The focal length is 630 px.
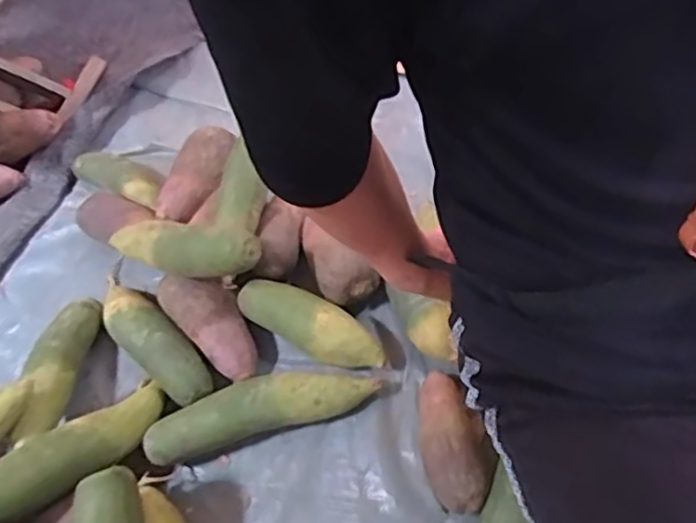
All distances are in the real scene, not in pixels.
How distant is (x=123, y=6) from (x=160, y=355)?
806 mm

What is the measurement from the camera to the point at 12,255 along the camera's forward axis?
3.220 ft

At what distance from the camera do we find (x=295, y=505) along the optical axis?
70.2 cm

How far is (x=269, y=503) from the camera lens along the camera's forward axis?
2.336ft

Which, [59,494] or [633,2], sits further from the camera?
[59,494]

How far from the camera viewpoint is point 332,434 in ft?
2.407

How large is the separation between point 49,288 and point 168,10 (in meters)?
0.593

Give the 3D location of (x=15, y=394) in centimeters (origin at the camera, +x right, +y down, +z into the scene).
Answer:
(-32.4, 13.3, 73.1)

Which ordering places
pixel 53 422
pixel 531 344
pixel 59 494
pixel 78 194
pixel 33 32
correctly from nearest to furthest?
pixel 531 344
pixel 59 494
pixel 53 422
pixel 78 194
pixel 33 32

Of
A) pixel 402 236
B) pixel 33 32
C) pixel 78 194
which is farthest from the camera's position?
pixel 33 32

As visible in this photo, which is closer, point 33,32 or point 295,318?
point 295,318

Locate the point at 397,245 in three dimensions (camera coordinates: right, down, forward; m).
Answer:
(0.040, -0.012, 0.481)

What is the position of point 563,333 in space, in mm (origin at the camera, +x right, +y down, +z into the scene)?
(128, 43, 359)

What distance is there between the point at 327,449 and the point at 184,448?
146 mm

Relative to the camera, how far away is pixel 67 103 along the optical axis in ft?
3.575

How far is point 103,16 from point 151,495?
0.926 meters

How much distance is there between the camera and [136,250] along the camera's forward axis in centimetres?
79.2

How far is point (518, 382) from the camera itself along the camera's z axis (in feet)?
1.308

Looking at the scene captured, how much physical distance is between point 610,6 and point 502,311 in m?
0.241

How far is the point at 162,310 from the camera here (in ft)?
2.703

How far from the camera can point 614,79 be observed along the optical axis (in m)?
0.210

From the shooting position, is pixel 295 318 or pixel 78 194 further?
pixel 78 194

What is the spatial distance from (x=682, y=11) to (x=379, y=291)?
0.638m
